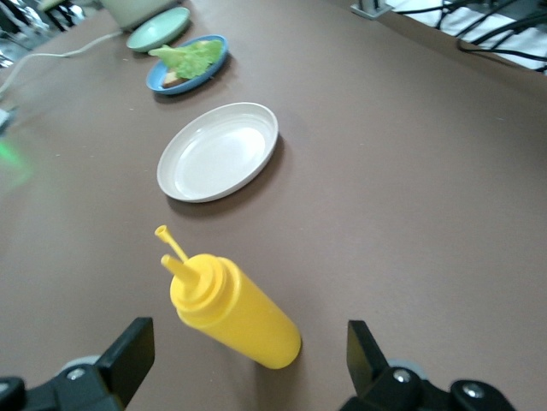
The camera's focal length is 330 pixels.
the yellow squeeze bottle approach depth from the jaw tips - 3 cm
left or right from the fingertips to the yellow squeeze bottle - left
